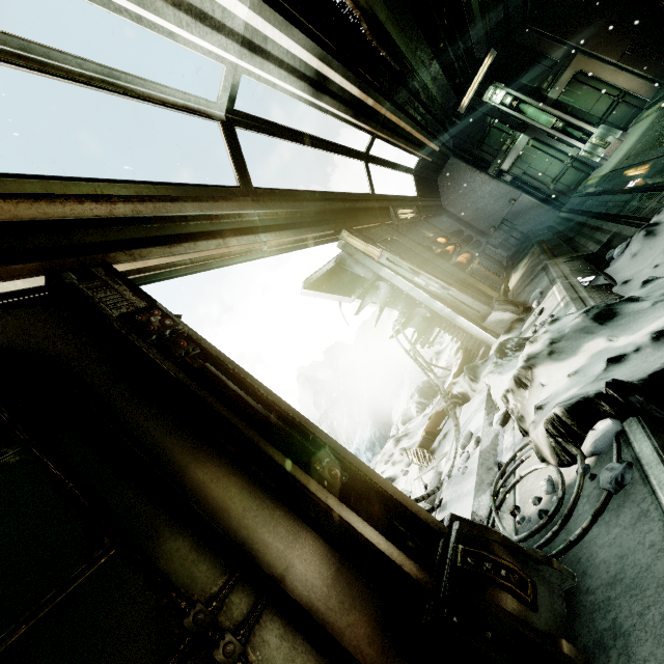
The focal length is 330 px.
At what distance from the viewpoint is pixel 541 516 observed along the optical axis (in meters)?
1.60

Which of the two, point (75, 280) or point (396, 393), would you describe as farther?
point (396, 393)

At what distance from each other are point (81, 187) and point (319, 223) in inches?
109

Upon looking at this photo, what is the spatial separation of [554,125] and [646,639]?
12.6m

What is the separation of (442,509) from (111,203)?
3.31 m

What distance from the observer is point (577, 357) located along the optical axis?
81.9 inches

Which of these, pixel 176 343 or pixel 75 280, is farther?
pixel 75 280

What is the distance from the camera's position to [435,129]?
29.4 ft

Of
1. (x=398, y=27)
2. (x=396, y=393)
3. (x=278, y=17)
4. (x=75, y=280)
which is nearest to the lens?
(x=75, y=280)

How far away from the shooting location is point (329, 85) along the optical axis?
409 centimetres

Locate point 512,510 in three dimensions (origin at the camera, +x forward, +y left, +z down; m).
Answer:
(1.79, -0.97, 0.97)

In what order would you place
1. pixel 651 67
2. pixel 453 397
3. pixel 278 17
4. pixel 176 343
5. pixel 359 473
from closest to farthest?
pixel 359 473 → pixel 176 343 → pixel 278 17 → pixel 453 397 → pixel 651 67

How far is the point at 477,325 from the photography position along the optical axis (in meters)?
4.62

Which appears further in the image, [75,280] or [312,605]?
[75,280]

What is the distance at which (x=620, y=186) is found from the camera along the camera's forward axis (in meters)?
6.48

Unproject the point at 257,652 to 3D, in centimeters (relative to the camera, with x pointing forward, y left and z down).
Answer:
(107, 24, 103)

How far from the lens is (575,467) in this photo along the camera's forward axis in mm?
1636

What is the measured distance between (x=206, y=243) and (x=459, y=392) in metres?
3.39

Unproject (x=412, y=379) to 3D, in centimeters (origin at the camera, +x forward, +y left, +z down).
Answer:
(1628, -394, 231)

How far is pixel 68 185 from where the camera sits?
195 cm

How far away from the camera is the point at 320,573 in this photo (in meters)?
1.30

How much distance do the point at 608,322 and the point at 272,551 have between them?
2358 mm

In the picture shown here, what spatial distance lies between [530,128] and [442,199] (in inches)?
126
